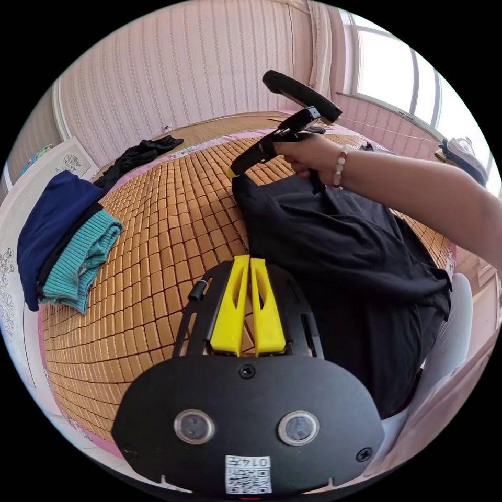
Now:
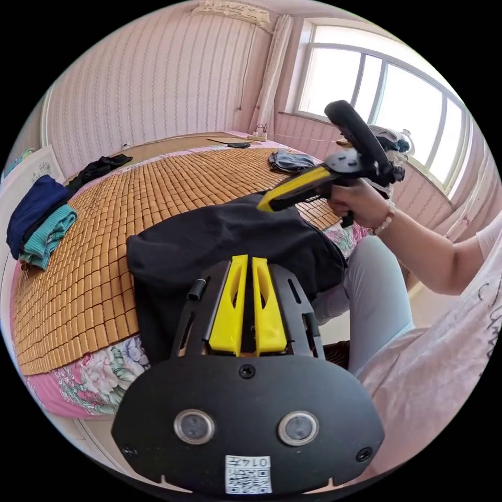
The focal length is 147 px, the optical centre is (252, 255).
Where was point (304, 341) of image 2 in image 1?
on the gripper
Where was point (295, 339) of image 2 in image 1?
on the gripper
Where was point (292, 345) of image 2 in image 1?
on the gripper
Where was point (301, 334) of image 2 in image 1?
on the gripper
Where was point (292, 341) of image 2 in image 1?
on the gripper
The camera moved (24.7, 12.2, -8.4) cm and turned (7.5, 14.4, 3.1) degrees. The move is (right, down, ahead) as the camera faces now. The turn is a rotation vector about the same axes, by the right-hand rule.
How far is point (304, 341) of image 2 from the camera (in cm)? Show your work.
In image 1: it moves with the camera, so can't triangulate
Depth ≈ 6.0 cm
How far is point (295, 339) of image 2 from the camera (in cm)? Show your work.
In image 1: it moves with the camera, so can't triangulate
Depth ≈ 6.2 cm
